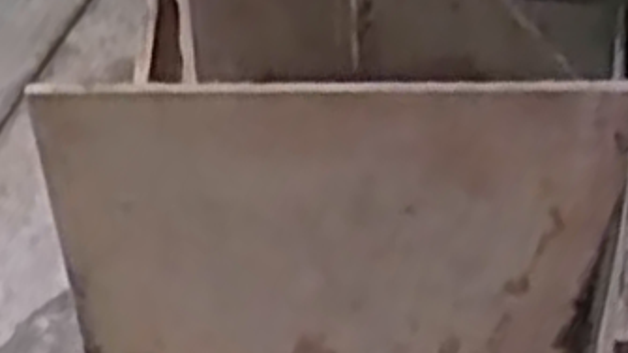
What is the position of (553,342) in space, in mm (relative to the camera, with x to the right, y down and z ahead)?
(254, 175, 1288)

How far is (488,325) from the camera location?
1273 millimetres

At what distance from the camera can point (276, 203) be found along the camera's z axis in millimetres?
1179

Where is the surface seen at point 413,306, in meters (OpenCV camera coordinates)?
(0.102, 0.134, 1.255)

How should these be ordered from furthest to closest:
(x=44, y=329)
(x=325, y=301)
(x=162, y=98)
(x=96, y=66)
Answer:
(x=96, y=66), (x=44, y=329), (x=325, y=301), (x=162, y=98)

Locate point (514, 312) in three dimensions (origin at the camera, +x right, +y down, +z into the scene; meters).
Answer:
(0.208, 0.140, 1.261)

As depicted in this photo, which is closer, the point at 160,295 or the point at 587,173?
the point at 587,173

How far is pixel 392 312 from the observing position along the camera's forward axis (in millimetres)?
1263

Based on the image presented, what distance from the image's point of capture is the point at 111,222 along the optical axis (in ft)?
3.994

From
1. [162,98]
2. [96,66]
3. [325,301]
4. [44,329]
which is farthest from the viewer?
[96,66]

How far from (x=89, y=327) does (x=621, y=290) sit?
2.084 feet

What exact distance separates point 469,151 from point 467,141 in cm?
1.2

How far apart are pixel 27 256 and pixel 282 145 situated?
77.5 cm

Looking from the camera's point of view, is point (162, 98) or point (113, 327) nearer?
point (162, 98)

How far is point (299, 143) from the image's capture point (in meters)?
1.121

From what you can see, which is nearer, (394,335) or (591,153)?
(591,153)

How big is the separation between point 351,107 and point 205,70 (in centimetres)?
93.0

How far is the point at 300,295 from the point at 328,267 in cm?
5.1

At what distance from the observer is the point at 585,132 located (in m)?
1.104

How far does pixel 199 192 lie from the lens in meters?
1.180

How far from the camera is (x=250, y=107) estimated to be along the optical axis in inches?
42.77

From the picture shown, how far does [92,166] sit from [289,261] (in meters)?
0.216

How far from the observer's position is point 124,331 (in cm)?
131.8
